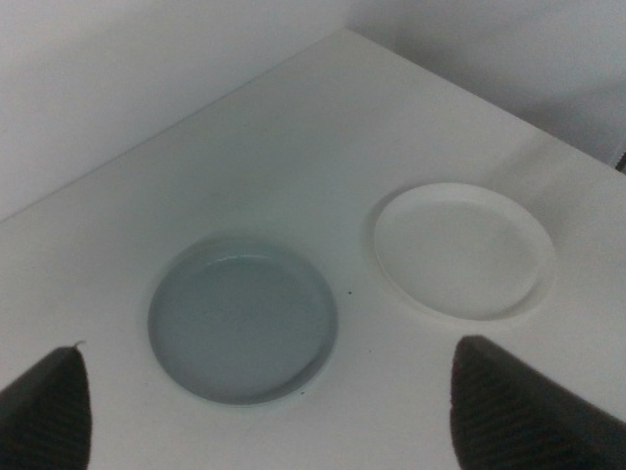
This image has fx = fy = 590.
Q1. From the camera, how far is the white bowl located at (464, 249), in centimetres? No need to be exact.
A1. Seen from the camera, the white bowl located at (464, 249) lies at a depth of 64 centimetres.

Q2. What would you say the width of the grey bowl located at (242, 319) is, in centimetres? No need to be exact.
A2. The grey bowl located at (242, 319) is roughly 19 centimetres across.

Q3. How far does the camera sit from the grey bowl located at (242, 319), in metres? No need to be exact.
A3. The grey bowl located at (242, 319) appears at a camera distance of 0.60 metres.

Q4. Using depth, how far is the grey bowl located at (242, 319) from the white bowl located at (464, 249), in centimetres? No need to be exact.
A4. The segment joining the grey bowl located at (242, 319) and the white bowl located at (464, 249) has a length of 25 centimetres.

